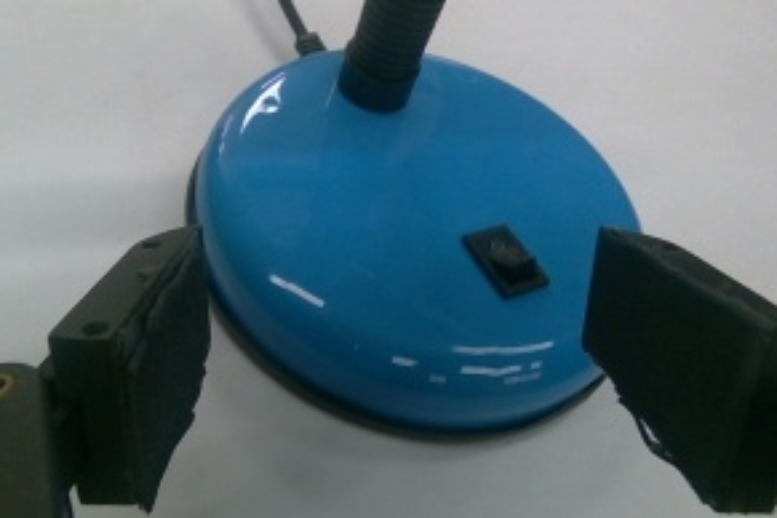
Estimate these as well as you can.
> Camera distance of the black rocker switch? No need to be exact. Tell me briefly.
150mm or so.
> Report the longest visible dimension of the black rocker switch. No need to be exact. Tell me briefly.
Roughly 20mm.
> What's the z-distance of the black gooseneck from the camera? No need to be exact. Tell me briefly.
I'd say 163mm.
